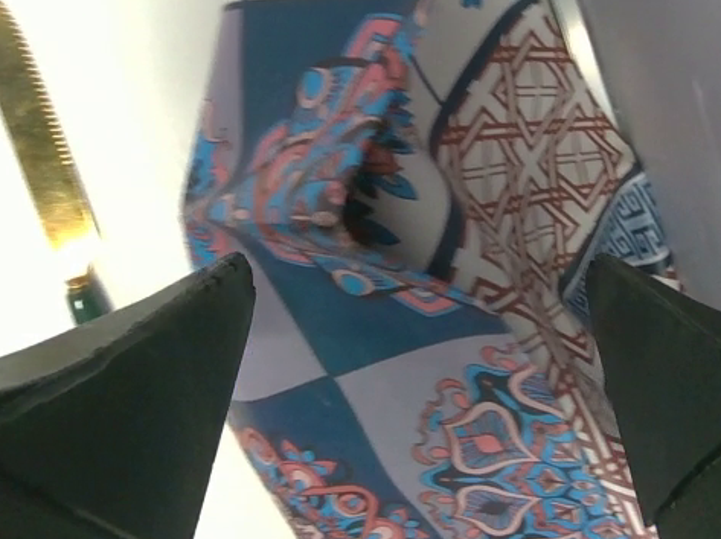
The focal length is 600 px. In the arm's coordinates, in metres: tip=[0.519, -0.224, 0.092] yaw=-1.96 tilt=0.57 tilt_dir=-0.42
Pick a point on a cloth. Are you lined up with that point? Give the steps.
Cloth: at (412, 163)
Going straight down, the gripper lands at: (419, 243)
Gap right in the picture ≈ -0.002 m
Gap up in the picture ≈ 0.019 m
Picture right, in the arm's axes = (cos(yaw), sin(yaw)) = (cos(-1.96), sin(-1.96)) = (-0.379, -0.925)
Picture up, in the arm's axes = (-sin(yaw), cos(yaw)) = (0.925, -0.379)
Move = gap right × picture right + gap up × picture up = -0.002 × (-0.379, -0.925) + 0.019 × (0.925, -0.379) = (0.018, -0.005) m
Target = tip + move = (0.519, -0.224) + (0.018, -0.005) = (0.537, -0.229) m
Distance to move = √(0.018² + (-0.005)²) = 0.019 m
Lined up (within 0.02 m)? 0.019 < 0.02, so yes
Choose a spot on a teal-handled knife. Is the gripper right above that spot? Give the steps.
Teal-handled knife: at (25, 107)
Going straight down, the gripper lands at: (419, 243)
Gap right in the picture ≈ -0.135 m
Gap up in the picture ≈ 0.027 m
Picture right, in the arm's axes = (cos(yaw), sin(yaw)) = (cos(-1.96), sin(-1.96)) = (-0.379, -0.925)
Picture up, in the arm's axes = (-sin(yaw), cos(yaw)) = (0.925, -0.379)
Move = gap right × picture right + gap up × picture up = -0.135 × (-0.379, -0.925) + 0.027 × (0.925, -0.379) = (0.076, 0.115) m
Target = tip + move = (0.519, -0.224) + (0.076, 0.115) = (0.595, -0.109) m
Distance to move = √(0.076² + 0.115²) = 0.138 m
Lined up (within 0.02 m)? 0.138 ≥ 0.02, so no
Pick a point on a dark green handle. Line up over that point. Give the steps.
Dark green handle: at (86, 294)
Going straight down, the gripper lands at: (419, 243)
Gap right in the picture ≈ -0.128 m
Gap up in the picture ≈ -0.046 m
Picture right, in the arm's axes = (cos(yaw), sin(yaw)) = (cos(-1.96), sin(-1.96)) = (-0.379, -0.925)
Picture up, in the arm's axes = (-sin(yaw), cos(yaw)) = (0.925, -0.379)
Move = gap right × picture right + gap up × picture up = -0.128 × (-0.379, -0.925) + (-0.046) × (0.925, -0.379) = (0.006, 0.136) m
Target = tip + move = (0.519, -0.224) + (0.006, 0.136) = (0.525, -0.088) m
Distance to move = √(0.006² + 0.136²) = 0.136 m
Already lined up (within 0.02 m)? 0.136 ≥ 0.02, so no
